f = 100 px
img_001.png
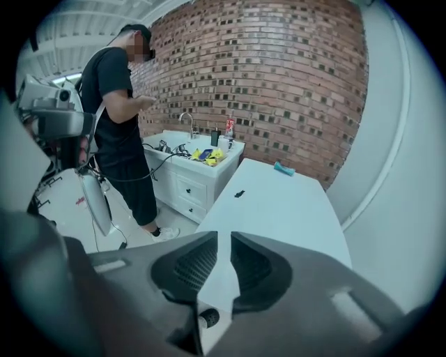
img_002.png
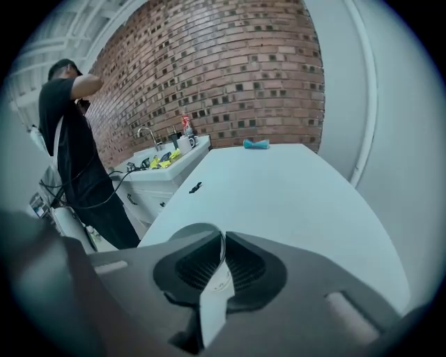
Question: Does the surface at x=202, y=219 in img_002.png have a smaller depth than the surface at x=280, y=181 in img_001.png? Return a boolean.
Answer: True

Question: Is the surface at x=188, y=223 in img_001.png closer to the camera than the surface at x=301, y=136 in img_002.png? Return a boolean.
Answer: False

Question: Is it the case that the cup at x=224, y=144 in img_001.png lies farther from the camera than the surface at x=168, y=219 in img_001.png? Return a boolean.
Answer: False

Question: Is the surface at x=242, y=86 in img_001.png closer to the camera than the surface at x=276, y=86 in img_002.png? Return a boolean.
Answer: False

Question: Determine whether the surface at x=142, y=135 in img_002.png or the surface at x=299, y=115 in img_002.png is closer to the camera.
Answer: The surface at x=299, y=115 in img_002.png

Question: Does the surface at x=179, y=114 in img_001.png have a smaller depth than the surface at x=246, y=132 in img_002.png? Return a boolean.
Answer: False

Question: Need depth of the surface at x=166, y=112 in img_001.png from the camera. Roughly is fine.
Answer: 1016 millimetres

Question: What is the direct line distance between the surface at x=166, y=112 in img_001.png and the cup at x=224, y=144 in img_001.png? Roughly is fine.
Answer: 887 millimetres

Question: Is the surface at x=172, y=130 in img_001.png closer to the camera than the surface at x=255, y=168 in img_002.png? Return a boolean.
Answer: False

